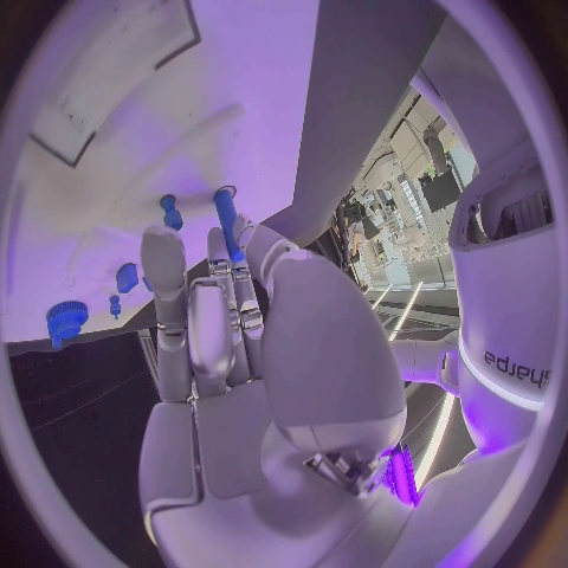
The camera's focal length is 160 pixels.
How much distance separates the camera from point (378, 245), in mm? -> Looks like 3213 millimetres.
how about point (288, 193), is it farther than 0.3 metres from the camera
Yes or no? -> No.
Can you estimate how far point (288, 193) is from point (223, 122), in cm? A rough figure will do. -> Just about 14 centimetres.
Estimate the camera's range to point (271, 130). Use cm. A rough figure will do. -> Approximately 10 centimetres.
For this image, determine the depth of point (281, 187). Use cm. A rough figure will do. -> It's roughly 19 centimetres from the lens.
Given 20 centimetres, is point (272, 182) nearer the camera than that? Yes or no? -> Yes.
